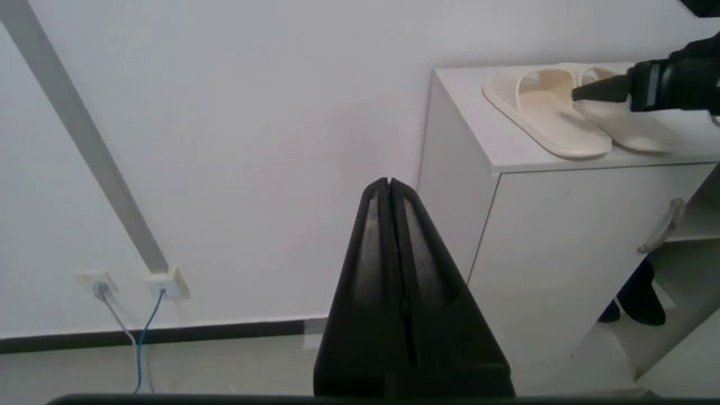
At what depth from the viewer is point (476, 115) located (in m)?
0.494

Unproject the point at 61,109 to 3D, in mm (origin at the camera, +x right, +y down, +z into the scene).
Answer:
(-497, -165, 611)

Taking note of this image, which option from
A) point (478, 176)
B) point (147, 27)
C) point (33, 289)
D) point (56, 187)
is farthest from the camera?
point (33, 289)

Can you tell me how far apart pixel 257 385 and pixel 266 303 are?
0.757 ft

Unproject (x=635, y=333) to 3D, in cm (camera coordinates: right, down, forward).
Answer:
(67.1, 30.4, 86.9)

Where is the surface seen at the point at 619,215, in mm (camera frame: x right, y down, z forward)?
(350, 11, 482)

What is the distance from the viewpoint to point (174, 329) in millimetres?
1029

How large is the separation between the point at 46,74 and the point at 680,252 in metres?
1.219

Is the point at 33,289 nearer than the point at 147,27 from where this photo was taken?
No

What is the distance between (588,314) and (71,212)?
3.376 ft

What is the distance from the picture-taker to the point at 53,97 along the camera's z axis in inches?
23.56

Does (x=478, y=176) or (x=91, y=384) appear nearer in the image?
(x=478, y=176)

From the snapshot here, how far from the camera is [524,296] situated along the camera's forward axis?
58.7 centimetres

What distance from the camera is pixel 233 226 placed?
0.821 metres

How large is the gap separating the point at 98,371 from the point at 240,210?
2.239 feet

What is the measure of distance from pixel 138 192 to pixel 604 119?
81.2cm

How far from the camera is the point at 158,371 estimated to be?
102.1 centimetres

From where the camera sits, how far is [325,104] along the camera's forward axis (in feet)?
2.179

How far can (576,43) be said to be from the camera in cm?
64.9

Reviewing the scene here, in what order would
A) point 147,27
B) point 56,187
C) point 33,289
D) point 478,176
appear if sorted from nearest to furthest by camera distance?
point 478,176 → point 147,27 → point 56,187 → point 33,289

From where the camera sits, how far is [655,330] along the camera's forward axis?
2.662ft

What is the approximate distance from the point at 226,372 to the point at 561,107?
3.376 feet

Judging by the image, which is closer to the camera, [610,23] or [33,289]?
[610,23]
